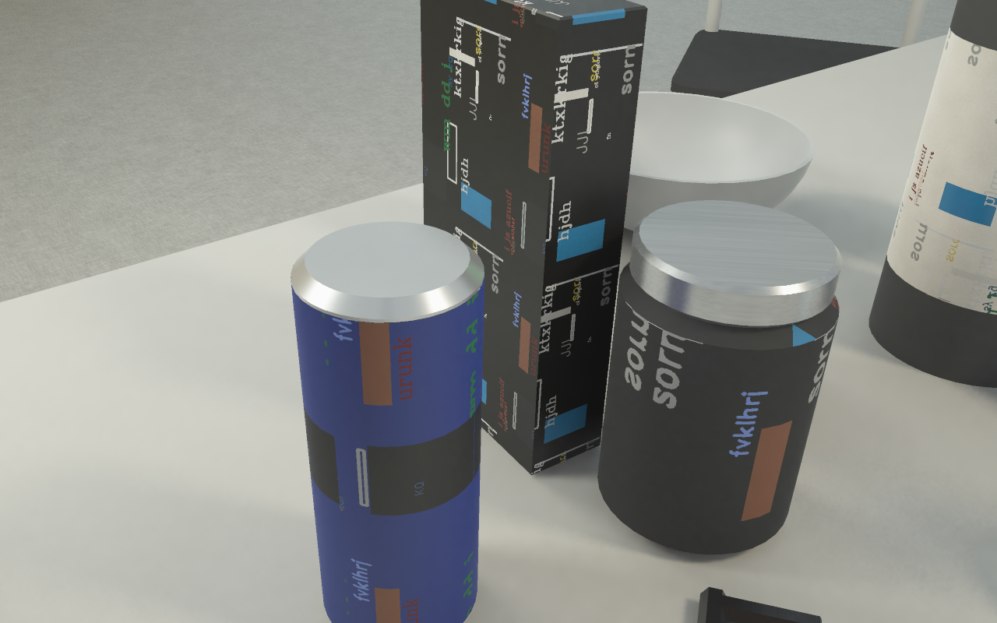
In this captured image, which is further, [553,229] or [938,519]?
[938,519]

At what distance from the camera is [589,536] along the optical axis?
345 millimetres

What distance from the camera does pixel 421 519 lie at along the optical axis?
0.265m

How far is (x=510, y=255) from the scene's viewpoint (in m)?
0.340

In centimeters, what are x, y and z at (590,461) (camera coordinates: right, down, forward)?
(3.9, 6.3, 38.3)

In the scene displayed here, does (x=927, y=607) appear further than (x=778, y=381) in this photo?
Yes

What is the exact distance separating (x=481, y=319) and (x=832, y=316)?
0.410 feet

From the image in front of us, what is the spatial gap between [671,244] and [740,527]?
106mm

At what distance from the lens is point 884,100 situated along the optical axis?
83.1 centimetres

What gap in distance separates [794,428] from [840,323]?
0.197 metres

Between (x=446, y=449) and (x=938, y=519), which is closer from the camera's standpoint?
(x=446, y=449)

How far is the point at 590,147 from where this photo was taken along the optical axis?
0.310 m

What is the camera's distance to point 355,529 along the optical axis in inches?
10.51

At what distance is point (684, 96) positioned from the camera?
63.8 cm

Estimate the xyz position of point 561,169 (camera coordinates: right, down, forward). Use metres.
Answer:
(0.022, -0.048, 0.307)

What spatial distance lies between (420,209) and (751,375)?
1.129 ft

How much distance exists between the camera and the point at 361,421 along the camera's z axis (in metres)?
0.245
